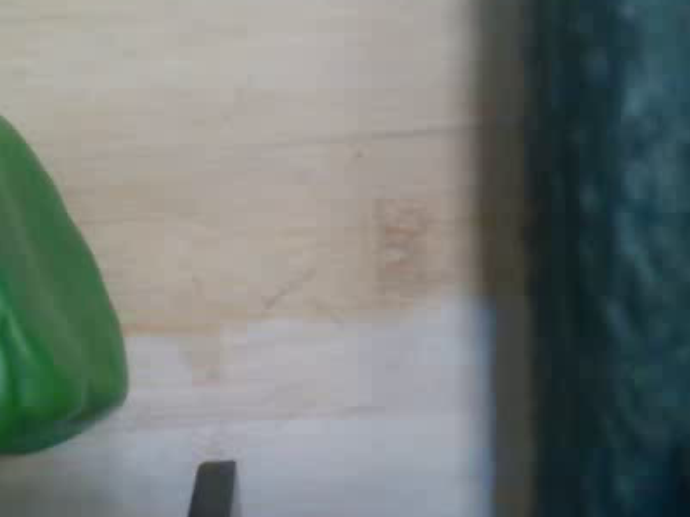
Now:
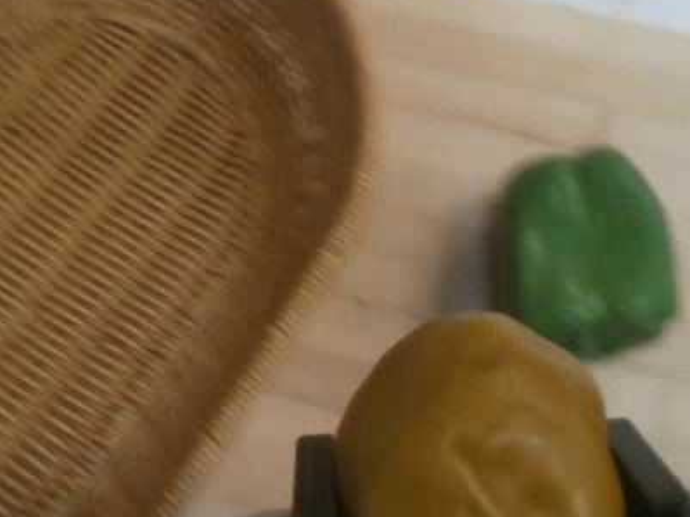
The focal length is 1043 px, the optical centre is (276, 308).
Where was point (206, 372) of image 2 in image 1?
out of view
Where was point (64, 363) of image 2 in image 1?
out of view
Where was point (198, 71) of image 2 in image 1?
out of view
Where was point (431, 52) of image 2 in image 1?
out of view
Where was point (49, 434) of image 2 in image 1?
out of view
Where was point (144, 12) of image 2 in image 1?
out of view
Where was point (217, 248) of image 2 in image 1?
out of view
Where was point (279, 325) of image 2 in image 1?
out of view
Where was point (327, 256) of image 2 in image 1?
out of view
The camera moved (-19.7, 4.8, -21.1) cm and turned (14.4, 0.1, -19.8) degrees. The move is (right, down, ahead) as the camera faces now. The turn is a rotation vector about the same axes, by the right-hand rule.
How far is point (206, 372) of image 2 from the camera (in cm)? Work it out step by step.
Same point in image 1: out of view, so can't triangulate
Depth ≈ 42.9 cm
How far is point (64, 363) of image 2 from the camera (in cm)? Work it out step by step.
Same point in image 1: out of view, so can't triangulate
Depth ≈ 43.0 cm
